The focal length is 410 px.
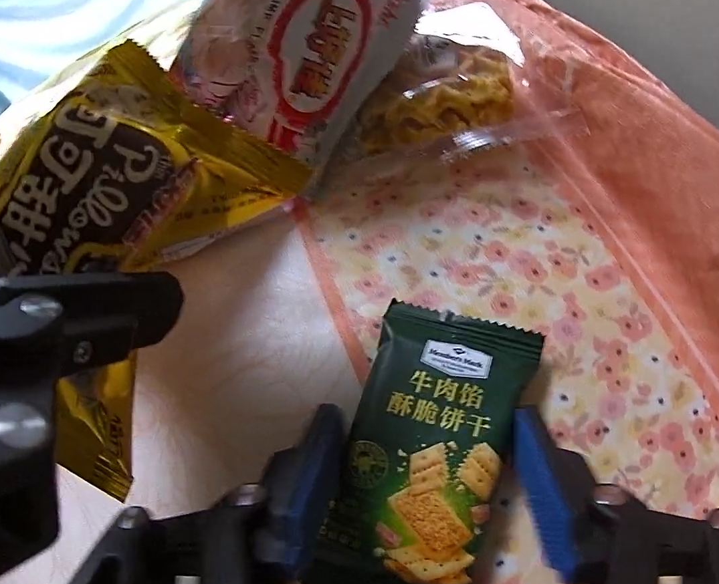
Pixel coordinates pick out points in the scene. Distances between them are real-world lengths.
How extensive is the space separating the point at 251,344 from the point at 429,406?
76 mm

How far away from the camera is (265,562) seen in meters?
0.063

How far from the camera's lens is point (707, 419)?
10.9 centimetres

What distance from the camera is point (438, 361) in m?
0.119

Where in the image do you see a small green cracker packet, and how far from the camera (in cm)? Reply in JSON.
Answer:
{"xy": [425, 485], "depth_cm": 10.2}

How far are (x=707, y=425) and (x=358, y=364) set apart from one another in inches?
5.39

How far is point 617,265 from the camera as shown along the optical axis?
5.85 inches

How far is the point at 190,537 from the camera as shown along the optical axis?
0.068 metres

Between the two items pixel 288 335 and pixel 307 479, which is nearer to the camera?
pixel 307 479

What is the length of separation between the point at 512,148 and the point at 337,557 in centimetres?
19.7

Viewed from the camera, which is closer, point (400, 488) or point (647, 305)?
point (400, 488)

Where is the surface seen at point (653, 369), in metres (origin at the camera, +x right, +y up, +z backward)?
(0.110, -0.029, -0.125)

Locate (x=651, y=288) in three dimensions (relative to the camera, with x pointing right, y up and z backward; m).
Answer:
(0.121, 0.003, -0.140)

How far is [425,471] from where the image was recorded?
0.104 m

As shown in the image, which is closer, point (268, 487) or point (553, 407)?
point (268, 487)

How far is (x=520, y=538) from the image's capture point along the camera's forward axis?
0.348 ft

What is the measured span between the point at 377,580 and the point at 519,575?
0.046m

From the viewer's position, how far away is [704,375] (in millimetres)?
117
